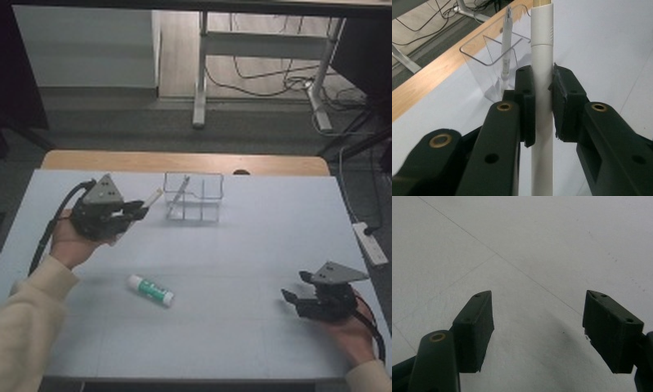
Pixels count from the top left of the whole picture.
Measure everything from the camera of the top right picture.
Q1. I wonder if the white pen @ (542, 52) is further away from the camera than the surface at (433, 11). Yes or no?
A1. no

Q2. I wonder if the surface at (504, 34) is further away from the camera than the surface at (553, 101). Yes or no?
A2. yes

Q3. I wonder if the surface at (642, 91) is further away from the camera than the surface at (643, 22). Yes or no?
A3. no

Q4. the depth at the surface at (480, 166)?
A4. 5.3 centimeters

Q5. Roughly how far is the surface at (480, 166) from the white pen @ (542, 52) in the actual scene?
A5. 7.1 centimeters

